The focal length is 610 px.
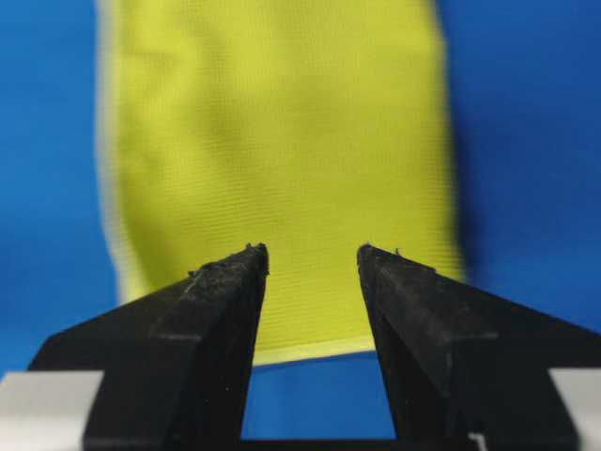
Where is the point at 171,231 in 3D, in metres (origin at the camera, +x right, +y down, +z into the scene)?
(-0.052, -0.001, 0.253)

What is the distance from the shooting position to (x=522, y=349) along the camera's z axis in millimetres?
82

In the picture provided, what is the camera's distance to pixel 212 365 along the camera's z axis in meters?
0.094

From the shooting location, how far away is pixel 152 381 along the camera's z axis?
0.253 feet

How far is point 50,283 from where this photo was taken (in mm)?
258

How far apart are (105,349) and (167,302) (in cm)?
2.3

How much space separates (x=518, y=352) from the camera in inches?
3.19

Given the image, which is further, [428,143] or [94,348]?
[428,143]

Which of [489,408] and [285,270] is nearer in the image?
[489,408]

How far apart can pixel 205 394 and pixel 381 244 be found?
0.157m

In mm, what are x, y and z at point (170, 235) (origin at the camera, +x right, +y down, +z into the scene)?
(-52, 0, 253)

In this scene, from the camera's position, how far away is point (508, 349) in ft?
0.269

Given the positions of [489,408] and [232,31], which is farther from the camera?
[232,31]

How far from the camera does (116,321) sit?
3.66 inches

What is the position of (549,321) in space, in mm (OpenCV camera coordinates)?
(38, 13, 93)

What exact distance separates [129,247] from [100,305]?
0.027 m

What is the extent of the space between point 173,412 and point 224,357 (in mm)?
29

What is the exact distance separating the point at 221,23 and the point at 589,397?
9.16 inches

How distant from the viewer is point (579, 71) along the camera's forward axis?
9.79 inches

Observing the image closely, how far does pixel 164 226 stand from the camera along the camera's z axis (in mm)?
254

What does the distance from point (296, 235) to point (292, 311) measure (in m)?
0.031
